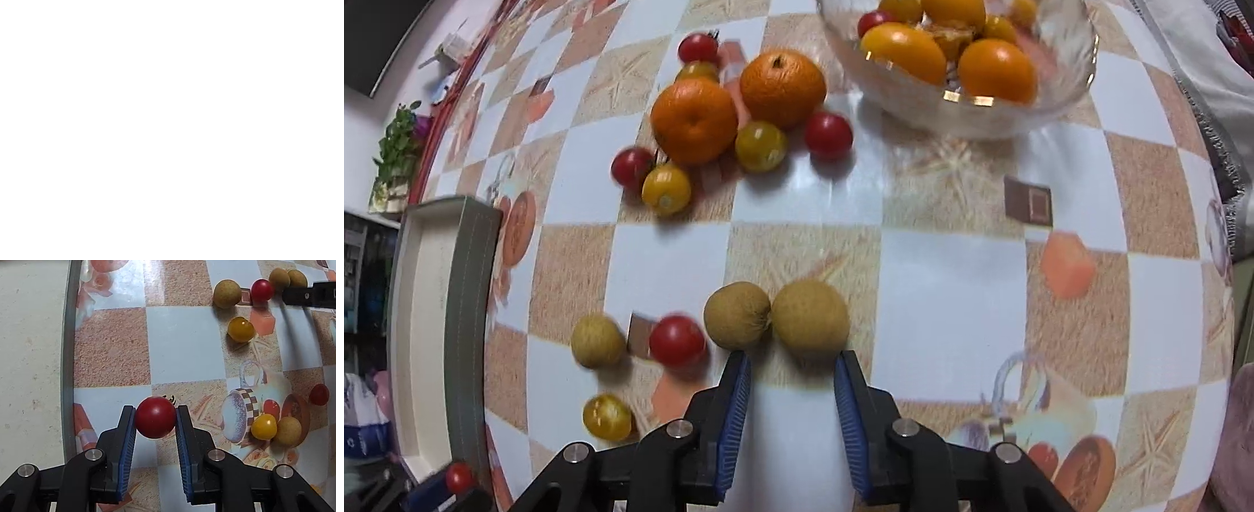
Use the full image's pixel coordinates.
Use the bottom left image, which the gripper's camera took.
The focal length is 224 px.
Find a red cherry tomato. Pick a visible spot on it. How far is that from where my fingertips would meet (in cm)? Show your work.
Where the fingertips would meet: pixel (155, 412), depth ≈ 13.1 cm
Red cherry tomato: pixel (156, 417), depth ≈ 11.2 cm
Forward = object depth - fingertip depth = 11.2 - 13.1 = -1.9 cm
Right of the fingertips ≈ 0.0 cm
Down from the fingertips ≈ -0.2 cm
Distance = √(forward² + right² + down²) = √((-1.9)² + 0.0² + (-0.2)²) = 1.9 cm
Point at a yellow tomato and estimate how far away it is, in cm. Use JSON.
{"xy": [263, 426], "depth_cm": 16.1}
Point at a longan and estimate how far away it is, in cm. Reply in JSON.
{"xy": [289, 431], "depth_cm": 15.8}
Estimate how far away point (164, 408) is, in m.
0.11
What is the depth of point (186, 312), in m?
0.19
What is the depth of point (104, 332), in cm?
18.2
